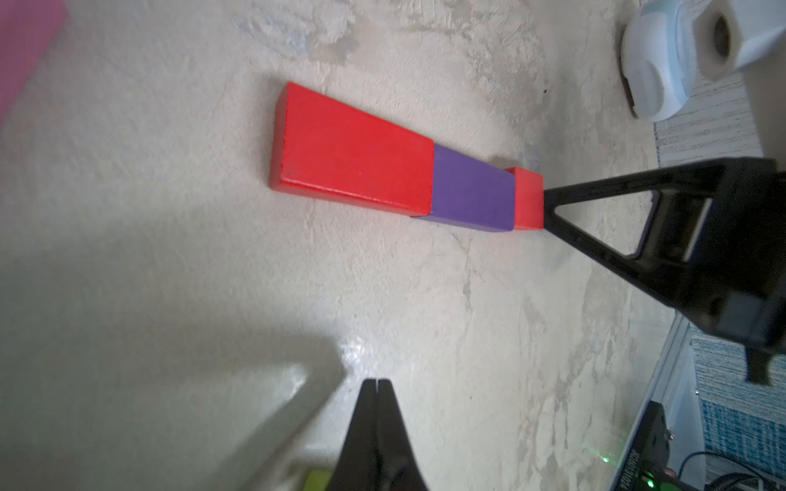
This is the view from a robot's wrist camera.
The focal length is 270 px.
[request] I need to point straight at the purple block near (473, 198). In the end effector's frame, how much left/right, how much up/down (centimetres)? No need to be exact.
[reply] right 4 centimetres; up 5 centimetres
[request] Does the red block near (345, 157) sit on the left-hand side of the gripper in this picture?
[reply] yes
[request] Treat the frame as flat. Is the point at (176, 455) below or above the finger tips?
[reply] below
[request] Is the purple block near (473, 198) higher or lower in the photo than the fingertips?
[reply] higher
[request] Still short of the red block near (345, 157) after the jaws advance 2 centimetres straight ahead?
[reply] yes
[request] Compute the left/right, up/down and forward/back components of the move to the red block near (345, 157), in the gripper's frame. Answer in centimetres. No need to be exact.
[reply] left 1 centimetre; up 7 centimetres; forward 3 centimetres
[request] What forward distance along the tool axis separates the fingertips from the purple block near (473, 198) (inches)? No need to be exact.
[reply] 2 inches
